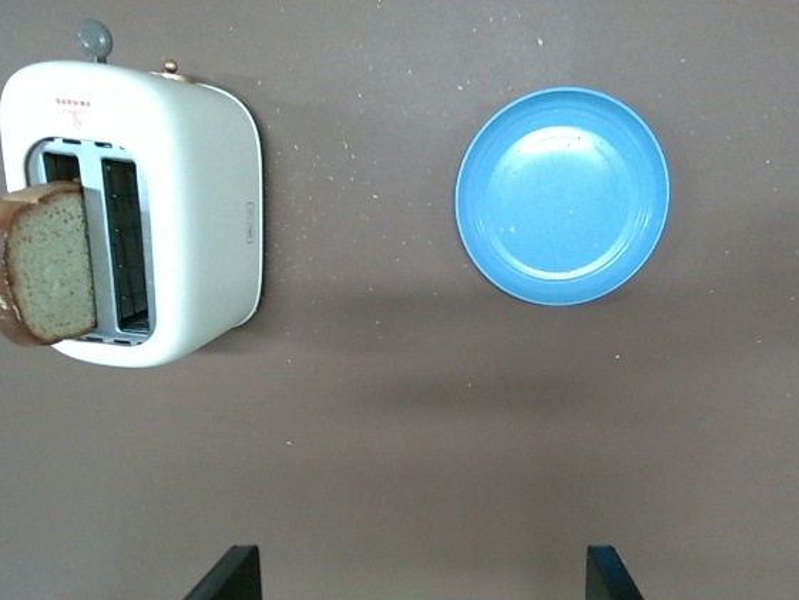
Prompt: After a quarter turn to the left, which edge would the toaster be closer to, the bottom or top?
Response: bottom

Prompt: Is the strip of image to the left of the toaster narrower than the strip to its right?
Response: yes

Prompt: Where should a robot be, left or right of the blue plate located at (561, 185), to push it away from the side edge of the picture it's nearest?
Response: right

